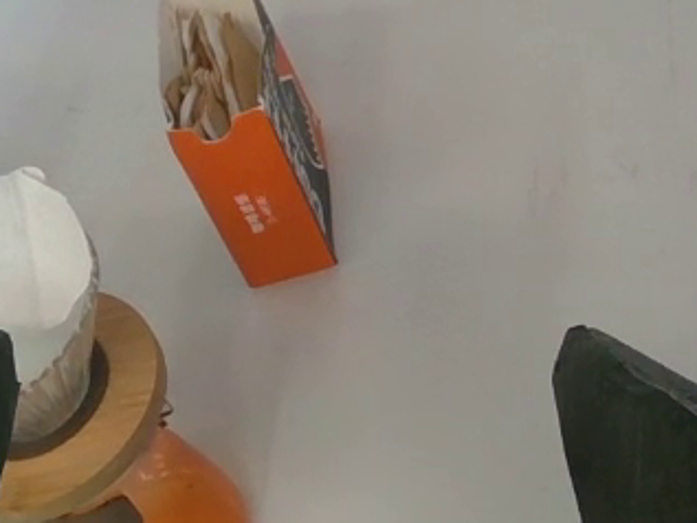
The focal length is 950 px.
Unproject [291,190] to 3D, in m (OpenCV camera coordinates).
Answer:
(-0.031, -0.038, 0.499)

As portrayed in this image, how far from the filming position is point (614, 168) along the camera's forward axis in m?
0.562

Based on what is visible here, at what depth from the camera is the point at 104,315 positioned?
1.220ft

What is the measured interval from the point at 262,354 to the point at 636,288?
20.3 centimetres

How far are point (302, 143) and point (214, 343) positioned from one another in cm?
12.4

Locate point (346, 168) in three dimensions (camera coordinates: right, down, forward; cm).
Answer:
(-0.2, -6.0, 60.9)

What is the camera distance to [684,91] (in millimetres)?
591

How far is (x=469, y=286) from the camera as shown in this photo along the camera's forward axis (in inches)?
20.78

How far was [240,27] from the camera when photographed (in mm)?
537

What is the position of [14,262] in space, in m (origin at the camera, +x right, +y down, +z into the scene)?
(-0.116, 0.000, 0.322)

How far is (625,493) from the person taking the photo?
0.396 ft

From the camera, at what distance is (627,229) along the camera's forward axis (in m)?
0.532

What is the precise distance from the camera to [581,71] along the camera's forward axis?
62.2 centimetres

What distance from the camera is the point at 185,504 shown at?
1.355ft

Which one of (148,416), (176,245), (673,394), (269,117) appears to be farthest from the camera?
(176,245)

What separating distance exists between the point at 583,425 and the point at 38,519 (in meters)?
0.252

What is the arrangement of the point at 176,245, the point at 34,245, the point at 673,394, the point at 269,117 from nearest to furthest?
the point at 673,394 → the point at 34,245 → the point at 269,117 → the point at 176,245

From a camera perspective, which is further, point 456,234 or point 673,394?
point 456,234

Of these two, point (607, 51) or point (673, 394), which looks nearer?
point (673, 394)

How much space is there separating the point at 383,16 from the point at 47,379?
46.8 cm

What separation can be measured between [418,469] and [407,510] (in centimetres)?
2.2

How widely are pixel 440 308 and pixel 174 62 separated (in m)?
0.200

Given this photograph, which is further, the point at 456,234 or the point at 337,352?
the point at 456,234
